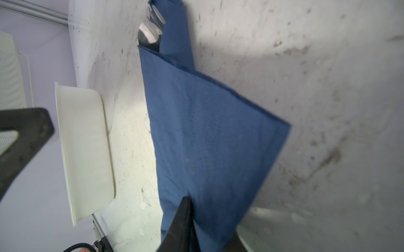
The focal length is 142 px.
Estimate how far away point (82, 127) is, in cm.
24.7
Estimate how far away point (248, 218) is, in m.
0.082
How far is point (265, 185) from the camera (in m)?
0.073
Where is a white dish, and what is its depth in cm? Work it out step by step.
Location: (85, 142)
Endpoints: (76, 87), (93, 212)
Apparent size = sqrt((93 - 76)^2 + (212 - 87)^2) = 126 px
True size: about 21.1 cm
Distance = focal length * true size / apparent size = 142 * 21.1 / 126 = 23.8 cm
